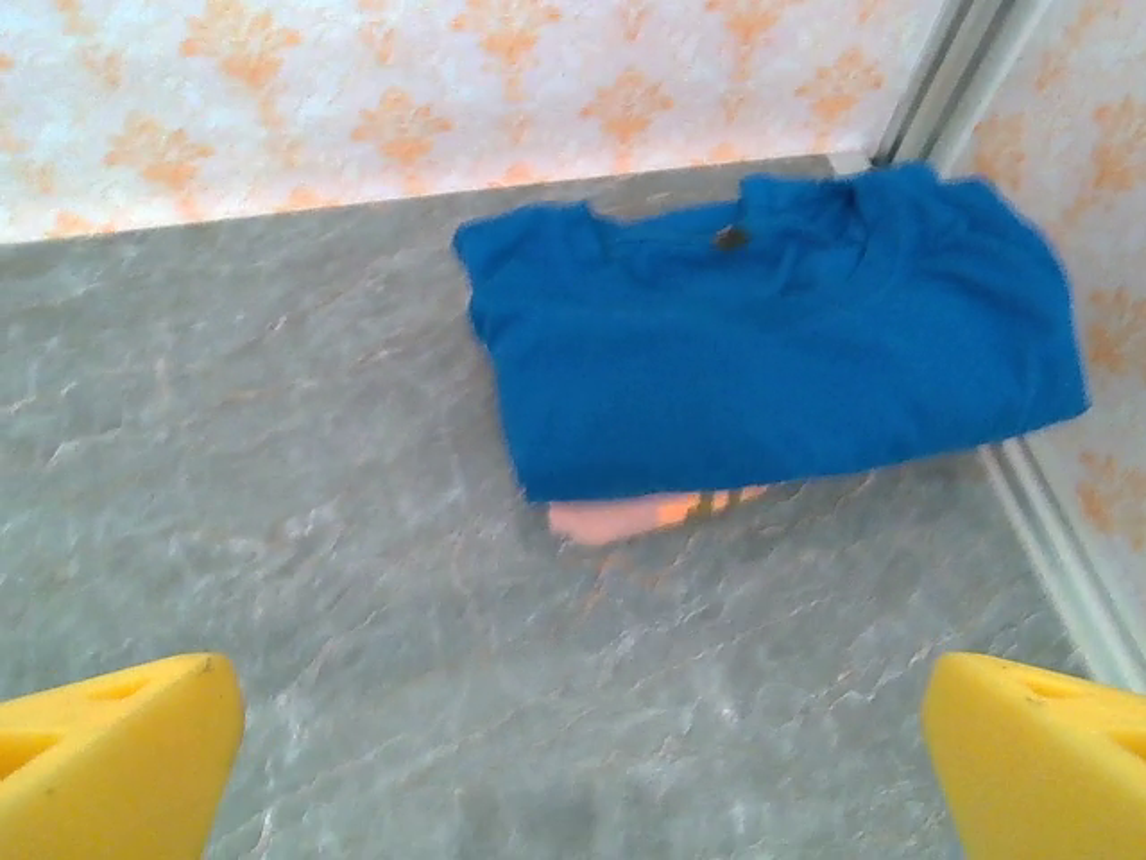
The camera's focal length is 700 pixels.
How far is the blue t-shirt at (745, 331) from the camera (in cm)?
29.6
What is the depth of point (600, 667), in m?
0.311
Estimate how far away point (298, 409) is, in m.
0.371
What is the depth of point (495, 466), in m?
0.357
